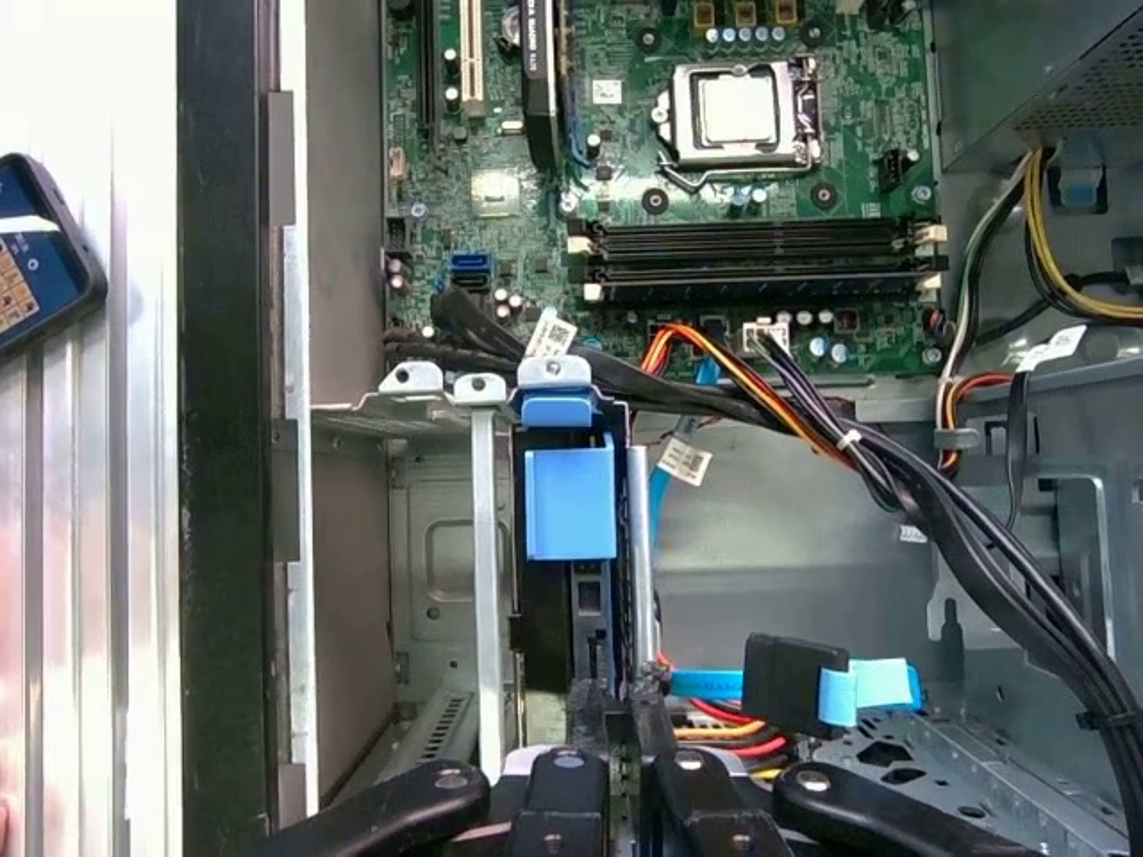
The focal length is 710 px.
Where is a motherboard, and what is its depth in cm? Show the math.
Location: (629, 165)
Opposite edges: (386, 187), (936, 187)
Span in the image = 936 − 386 = 550 px
Real span ≈ 24.4 cm
Distance from the camera = focal length × real span / span in the image = 710 × 24.4 / 550 = 31.5 cm
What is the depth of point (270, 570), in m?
0.153
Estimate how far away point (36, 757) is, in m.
0.323
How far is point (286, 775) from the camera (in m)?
0.153
